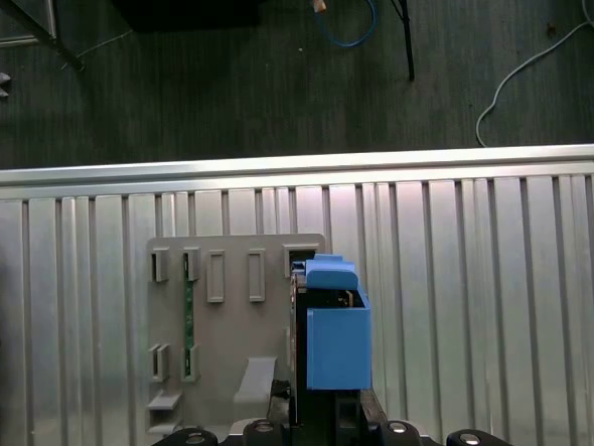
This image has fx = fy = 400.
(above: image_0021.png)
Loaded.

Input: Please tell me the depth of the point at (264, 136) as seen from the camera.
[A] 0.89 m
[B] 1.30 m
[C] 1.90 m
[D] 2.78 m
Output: B
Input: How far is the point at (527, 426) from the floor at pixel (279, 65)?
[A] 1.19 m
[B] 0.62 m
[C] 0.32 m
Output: A
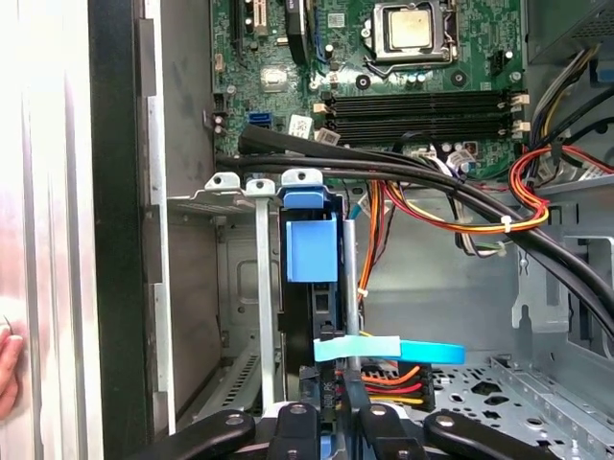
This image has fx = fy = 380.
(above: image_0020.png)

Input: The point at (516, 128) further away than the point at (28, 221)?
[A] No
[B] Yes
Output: A
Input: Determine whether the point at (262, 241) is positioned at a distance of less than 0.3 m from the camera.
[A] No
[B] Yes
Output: B
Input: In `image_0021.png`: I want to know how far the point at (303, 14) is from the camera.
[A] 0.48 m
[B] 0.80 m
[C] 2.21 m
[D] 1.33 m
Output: D
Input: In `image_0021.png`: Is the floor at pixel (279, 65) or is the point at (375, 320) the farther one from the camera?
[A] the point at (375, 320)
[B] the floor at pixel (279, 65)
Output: B
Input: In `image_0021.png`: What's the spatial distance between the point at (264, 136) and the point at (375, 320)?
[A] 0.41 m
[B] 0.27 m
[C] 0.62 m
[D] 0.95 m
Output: D
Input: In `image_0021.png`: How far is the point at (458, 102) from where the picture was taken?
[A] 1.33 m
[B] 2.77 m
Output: A
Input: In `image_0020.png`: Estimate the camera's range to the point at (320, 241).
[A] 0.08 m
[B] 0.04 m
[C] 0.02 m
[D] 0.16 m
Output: D
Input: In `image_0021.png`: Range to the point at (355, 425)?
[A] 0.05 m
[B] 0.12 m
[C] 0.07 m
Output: B
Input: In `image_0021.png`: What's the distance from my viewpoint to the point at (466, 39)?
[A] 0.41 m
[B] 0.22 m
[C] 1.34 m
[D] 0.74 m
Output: C
